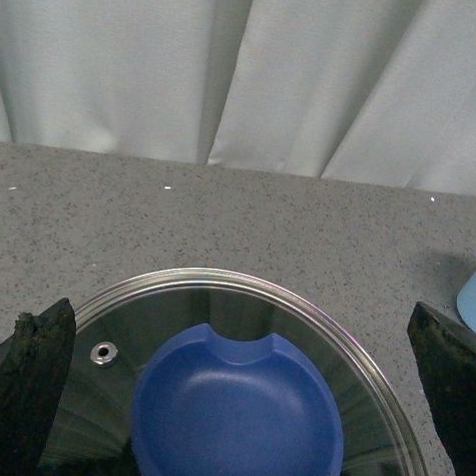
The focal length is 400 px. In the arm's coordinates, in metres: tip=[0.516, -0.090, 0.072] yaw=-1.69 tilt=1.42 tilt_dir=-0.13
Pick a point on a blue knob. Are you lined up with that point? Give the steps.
Blue knob: pixel (236, 415)
Going straight down, the gripper lands at: (225, 369)
Offset right in the picture: about 0.003 m
Offset up in the picture: about -0.012 m
Picture right, in the arm's axes = (cos(yaw), sin(yaw)) = (cos(-1.69), sin(-1.69)) = (-0.119, -0.993)
Picture up, in the arm's axes = (-sin(yaw), cos(yaw)) = (0.993, -0.119)
Move = offset right * picture right + offset up * picture up = 0.003 * (-0.119, -0.993) + (-0.012) * (0.993, -0.119) = (-0.012, -0.002) m
Target = tip + move = (0.516, -0.090) + (-0.012, -0.002) = (0.504, -0.092) m
Distance to move = sqrt((-0.012)^2 + (-0.002)^2) = 0.012 m
Lined up (within 0.02 m)? 0.012 < 0.02, so yes
